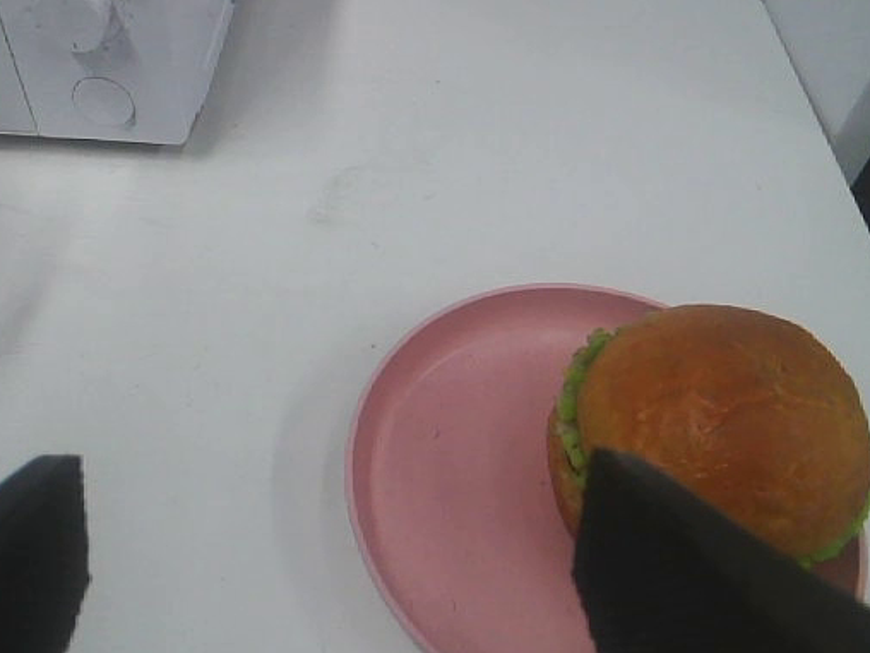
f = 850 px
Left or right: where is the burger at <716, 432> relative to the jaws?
For alignment with the burger at <716, 432>, the direction of travel is right.
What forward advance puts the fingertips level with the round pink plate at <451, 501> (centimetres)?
The forward distance from the fingertips along the approach axis to the round pink plate at <451, 501> is 21.8 cm.
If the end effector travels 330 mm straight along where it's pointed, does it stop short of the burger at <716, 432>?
No.
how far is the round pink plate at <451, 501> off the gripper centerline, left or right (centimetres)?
Centering the tool tip on the round pink plate at <451, 501> calls for a sideways translation of 5.7 cm right.
